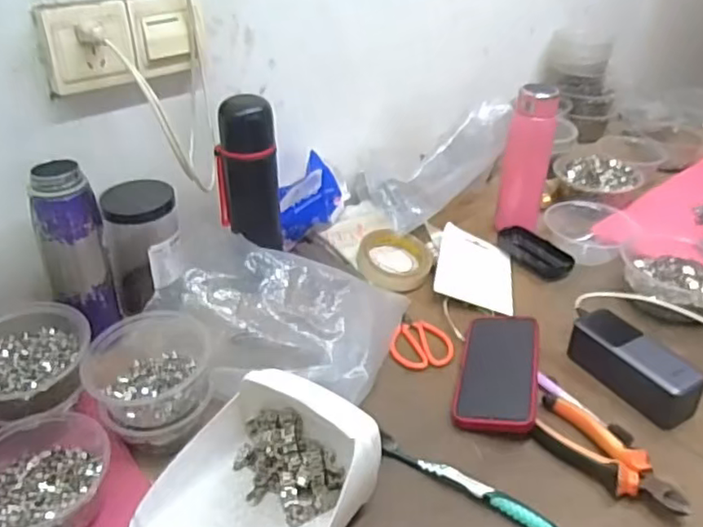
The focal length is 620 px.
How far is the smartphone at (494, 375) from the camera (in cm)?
66.1
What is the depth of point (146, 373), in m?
0.564
